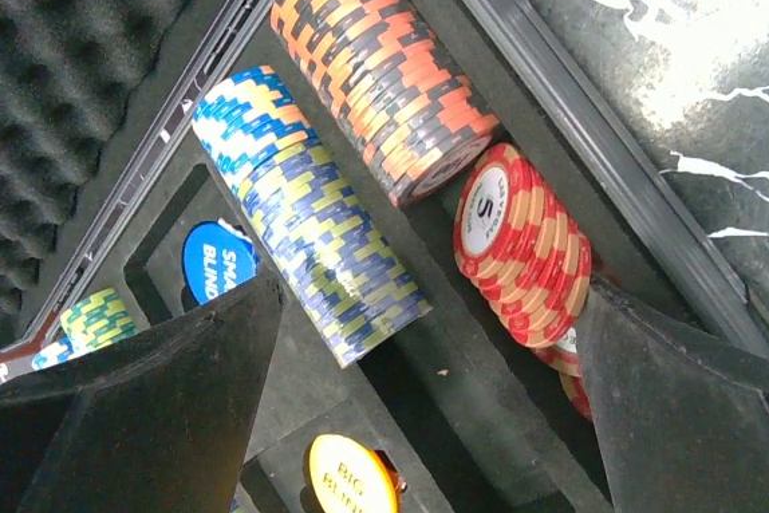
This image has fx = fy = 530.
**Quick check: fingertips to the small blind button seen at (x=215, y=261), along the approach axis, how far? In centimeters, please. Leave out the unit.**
5.4

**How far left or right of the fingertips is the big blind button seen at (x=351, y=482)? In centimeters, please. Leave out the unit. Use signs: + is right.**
-3.0

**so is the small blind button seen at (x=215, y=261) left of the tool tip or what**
yes

